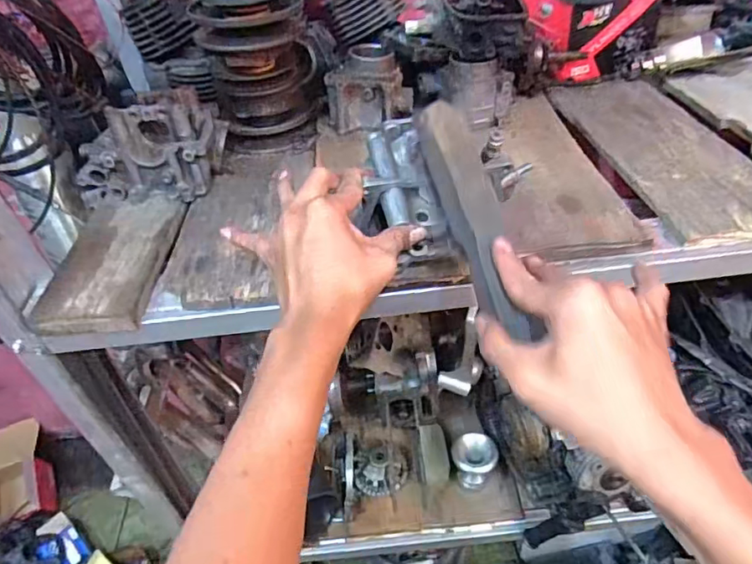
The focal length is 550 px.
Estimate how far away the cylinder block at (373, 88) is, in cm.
77.1
